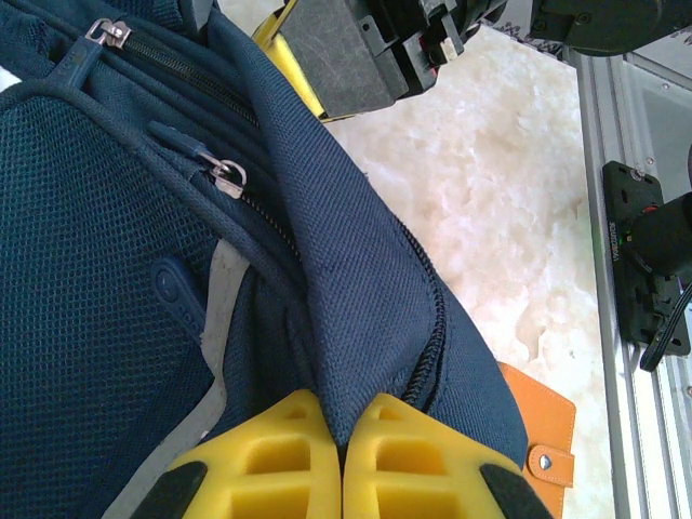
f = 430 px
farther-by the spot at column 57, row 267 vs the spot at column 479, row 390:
4 centimetres
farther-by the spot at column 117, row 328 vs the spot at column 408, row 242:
4 centimetres
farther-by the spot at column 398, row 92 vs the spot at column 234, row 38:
6 centimetres
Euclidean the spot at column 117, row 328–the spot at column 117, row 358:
1 centimetre
